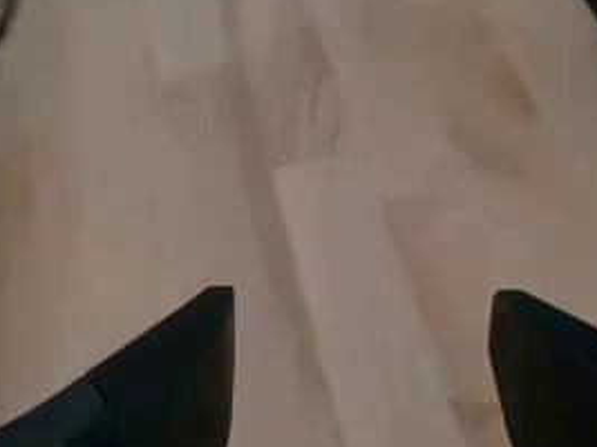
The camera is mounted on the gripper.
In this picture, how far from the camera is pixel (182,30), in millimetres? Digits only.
432

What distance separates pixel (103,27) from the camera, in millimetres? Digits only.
439

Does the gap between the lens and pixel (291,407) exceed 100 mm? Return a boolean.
True

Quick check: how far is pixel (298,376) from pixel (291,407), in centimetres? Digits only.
1.4

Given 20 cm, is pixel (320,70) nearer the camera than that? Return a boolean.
False

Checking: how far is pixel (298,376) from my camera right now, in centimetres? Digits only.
31.4

